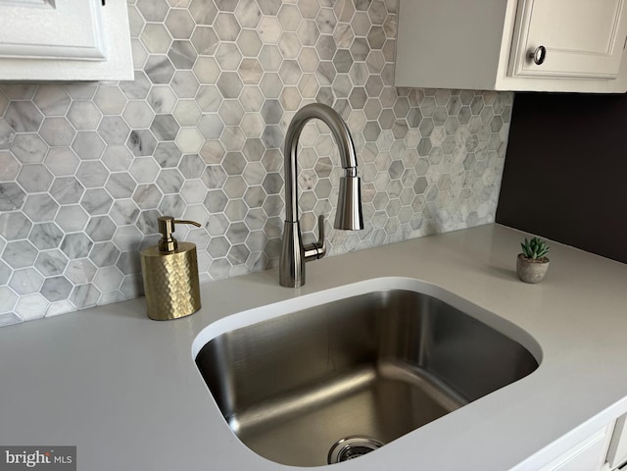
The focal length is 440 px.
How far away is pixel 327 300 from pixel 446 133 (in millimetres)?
644

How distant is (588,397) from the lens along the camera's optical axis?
69 cm

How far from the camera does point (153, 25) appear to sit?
0.86 metres

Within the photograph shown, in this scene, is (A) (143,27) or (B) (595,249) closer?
(A) (143,27)

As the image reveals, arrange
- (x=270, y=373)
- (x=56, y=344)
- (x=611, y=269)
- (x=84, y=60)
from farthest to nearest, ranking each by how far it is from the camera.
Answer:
1. (x=611, y=269)
2. (x=270, y=373)
3. (x=56, y=344)
4. (x=84, y=60)

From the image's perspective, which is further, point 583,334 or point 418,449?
point 583,334

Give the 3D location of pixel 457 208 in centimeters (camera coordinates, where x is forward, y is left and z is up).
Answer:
(145, -47, 9)

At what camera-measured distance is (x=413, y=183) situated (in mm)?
1317

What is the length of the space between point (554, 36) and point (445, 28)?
225mm

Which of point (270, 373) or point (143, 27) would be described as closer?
point (143, 27)

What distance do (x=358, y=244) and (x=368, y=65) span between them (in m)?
0.48

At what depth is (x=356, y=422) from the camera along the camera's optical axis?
100cm

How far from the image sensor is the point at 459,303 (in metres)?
1.02

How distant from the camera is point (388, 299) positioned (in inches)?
43.9

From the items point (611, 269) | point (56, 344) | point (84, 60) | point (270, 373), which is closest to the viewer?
point (84, 60)

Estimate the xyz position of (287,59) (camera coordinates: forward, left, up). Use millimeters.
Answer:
(1019, 60, 403)

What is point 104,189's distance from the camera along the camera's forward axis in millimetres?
905

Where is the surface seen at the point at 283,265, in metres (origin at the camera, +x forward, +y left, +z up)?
(1.04, 0.07, -0.07)

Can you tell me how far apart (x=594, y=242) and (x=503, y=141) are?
1.38 feet

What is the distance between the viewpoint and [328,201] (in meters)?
1.18

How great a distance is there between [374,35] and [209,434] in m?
0.97

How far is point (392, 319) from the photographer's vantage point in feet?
3.70

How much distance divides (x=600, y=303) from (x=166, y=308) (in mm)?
951
